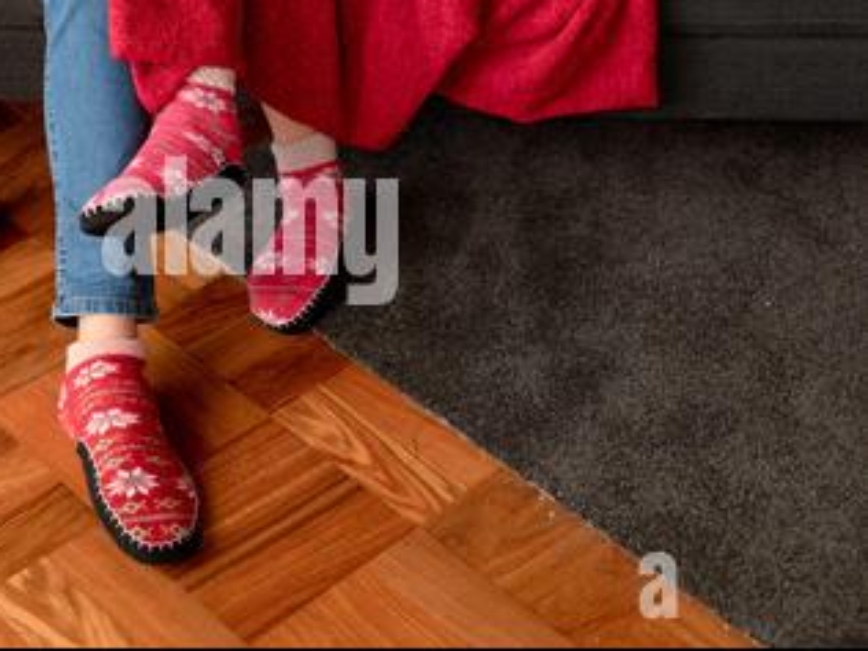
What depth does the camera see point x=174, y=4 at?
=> Roughly 2.38 m
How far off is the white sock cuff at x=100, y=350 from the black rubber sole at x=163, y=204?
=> Roughly 0.21 m
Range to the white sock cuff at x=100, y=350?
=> Roughly 2.45 m
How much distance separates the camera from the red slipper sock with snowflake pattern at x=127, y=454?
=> Roughly 2.39 m
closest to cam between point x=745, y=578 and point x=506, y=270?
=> Point x=745, y=578
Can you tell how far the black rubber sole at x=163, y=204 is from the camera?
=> Roughly 2.33 m
